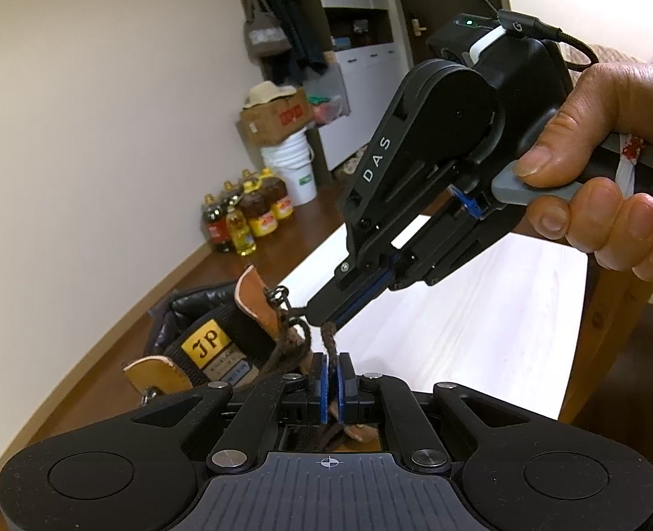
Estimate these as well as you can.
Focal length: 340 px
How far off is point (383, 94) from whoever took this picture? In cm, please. 257.6
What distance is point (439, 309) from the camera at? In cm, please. 37.5
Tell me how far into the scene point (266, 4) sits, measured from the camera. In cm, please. 168.4
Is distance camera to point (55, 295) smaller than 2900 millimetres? Yes.
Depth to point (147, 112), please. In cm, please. 141.6
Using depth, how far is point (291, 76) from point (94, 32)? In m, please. 1.344
